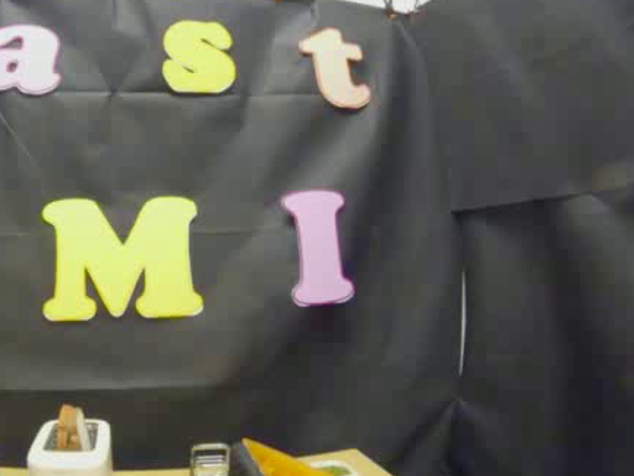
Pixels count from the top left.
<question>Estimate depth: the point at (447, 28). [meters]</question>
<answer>1.31 m</answer>
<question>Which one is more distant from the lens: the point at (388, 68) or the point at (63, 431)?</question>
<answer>the point at (388, 68)</answer>
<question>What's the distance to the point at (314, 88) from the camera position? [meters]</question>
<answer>1.25 m</answer>
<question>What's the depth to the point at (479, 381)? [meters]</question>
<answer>1.22 m</answer>
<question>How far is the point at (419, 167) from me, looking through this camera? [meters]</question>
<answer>1.31 m</answer>
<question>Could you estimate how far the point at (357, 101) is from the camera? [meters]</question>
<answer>1.30 m</answer>
